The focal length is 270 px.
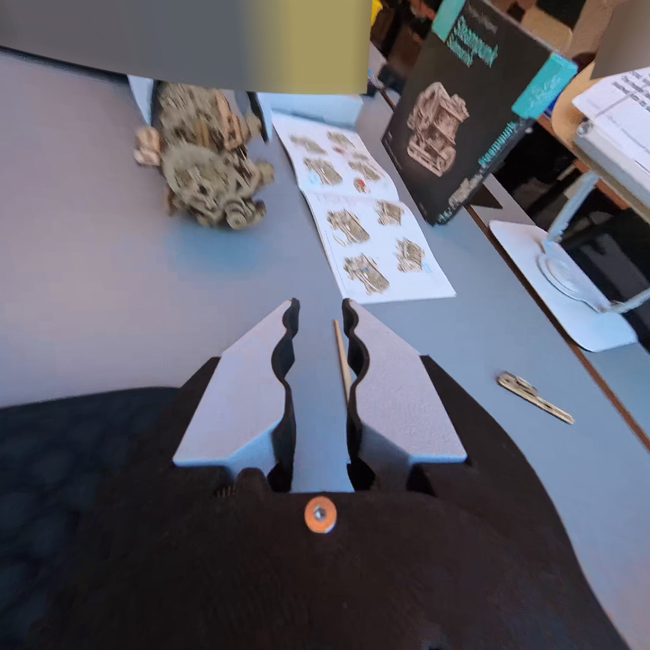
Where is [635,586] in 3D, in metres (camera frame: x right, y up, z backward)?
(0.222, -0.187, -0.195)

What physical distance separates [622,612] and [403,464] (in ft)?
0.878

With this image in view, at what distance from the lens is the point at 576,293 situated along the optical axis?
0.390m

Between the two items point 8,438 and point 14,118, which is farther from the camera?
point 14,118

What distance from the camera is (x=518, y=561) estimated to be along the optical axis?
0.146 ft

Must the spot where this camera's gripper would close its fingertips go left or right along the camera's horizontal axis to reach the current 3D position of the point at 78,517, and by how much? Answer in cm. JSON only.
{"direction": "left", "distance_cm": 9.6}

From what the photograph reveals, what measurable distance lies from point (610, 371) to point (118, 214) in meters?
0.534

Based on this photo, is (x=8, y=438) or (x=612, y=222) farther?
(x=612, y=222)

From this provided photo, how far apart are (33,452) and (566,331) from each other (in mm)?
476

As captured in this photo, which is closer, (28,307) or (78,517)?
(78,517)

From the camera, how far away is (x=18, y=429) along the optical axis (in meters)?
0.114

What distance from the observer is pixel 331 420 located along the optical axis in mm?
182

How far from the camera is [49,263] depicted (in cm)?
17.0

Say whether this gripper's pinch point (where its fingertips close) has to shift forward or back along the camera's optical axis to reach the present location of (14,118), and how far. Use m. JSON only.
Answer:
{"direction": "forward", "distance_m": 0.061}

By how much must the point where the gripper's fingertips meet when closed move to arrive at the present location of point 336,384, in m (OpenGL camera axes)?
(0.010, -0.056, -0.044)

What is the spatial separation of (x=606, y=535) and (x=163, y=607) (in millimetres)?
317

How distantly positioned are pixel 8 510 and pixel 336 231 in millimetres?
273

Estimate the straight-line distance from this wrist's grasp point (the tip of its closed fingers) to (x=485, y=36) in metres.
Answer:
0.339

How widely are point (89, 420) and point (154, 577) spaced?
4.47 inches

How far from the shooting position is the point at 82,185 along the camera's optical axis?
0.676ft

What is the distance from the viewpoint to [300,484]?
0.514 feet

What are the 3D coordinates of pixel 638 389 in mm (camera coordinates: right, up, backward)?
(382, -79, -332)

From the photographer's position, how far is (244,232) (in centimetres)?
24.0

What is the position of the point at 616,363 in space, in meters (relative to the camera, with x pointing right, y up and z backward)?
(0.370, -0.049, -0.345)

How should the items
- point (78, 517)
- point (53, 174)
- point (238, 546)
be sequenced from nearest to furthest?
point (238, 546), point (78, 517), point (53, 174)

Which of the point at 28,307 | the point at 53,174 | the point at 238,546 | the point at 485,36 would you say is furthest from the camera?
the point at 485,36

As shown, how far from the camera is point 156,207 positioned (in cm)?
22.0
